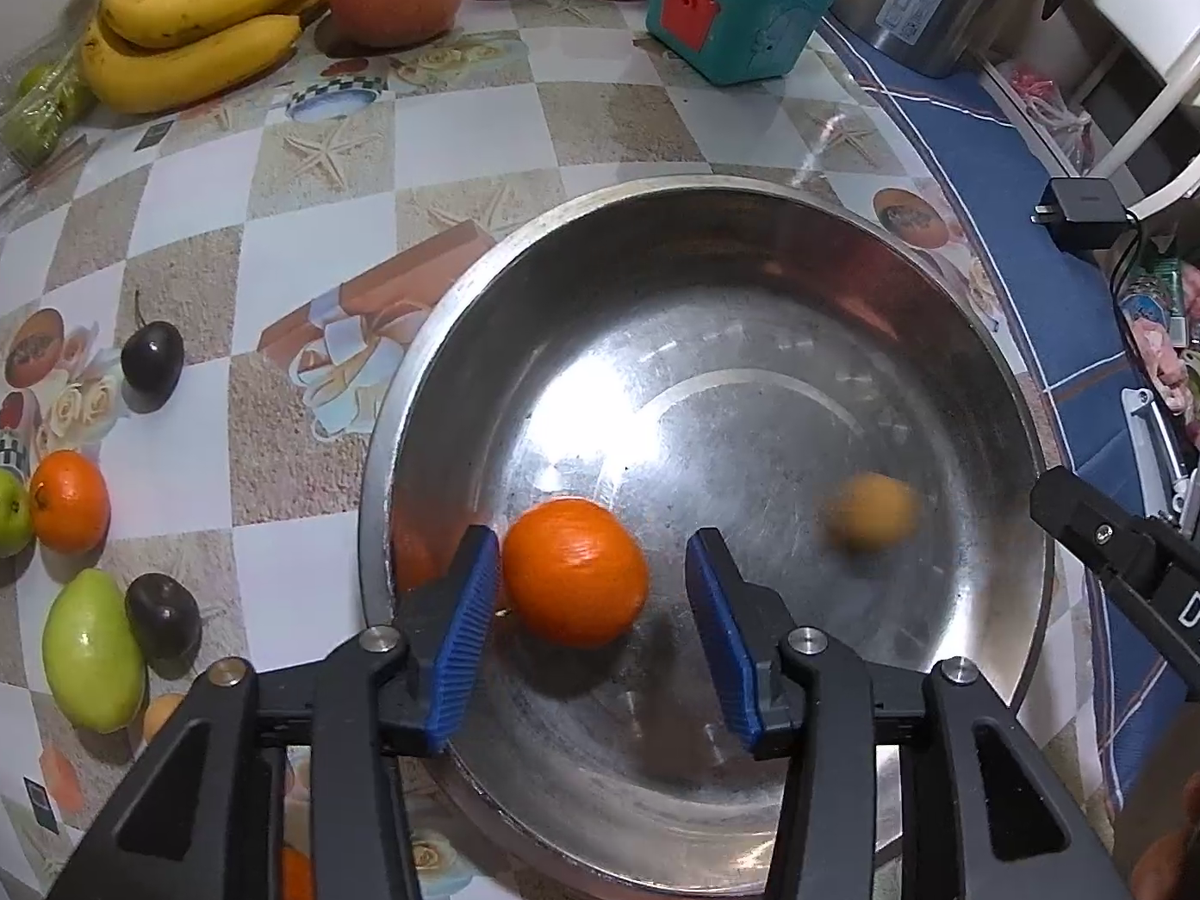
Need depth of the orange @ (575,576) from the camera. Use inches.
4.6 in

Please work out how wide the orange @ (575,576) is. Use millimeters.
33 mm

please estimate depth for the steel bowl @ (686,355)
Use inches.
7.1 in

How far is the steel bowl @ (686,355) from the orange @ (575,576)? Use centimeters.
9.2 cm

